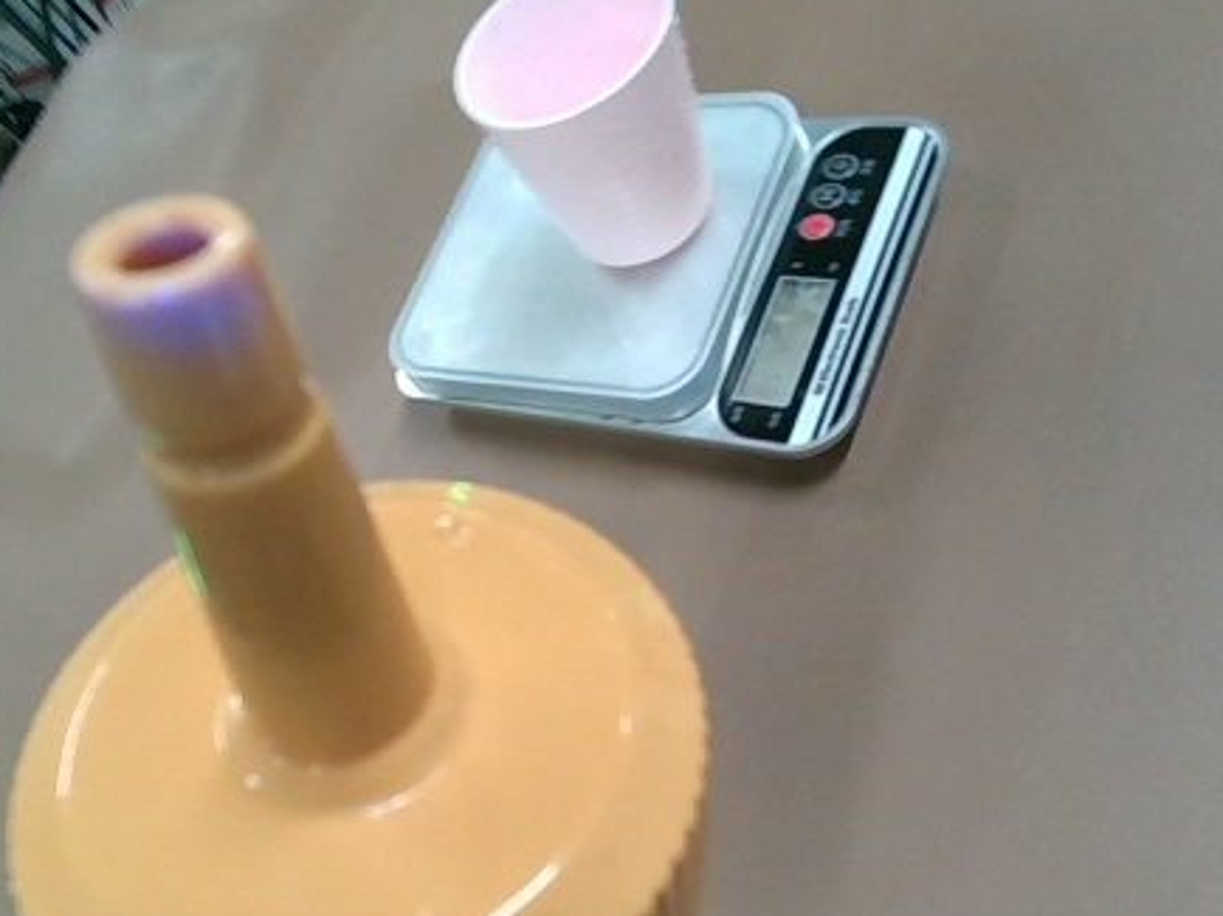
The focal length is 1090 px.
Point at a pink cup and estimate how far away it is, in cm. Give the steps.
Pixel: (573, 69)
Edge pixels: (490, 135), (694, 92)
Size in the image = √((694 - 490)² + (135 - 92)²) = 208 px
Physical size ≈ 7.0 cm
Distance from the camera = focal length · physical size / size in the image = 1090 · 7.0 / 208 = 36.7 cm
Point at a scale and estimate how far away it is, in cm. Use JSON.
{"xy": [742, 342], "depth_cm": 39.7}
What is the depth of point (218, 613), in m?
0.079
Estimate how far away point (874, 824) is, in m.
0.333
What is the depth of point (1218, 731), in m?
0.304
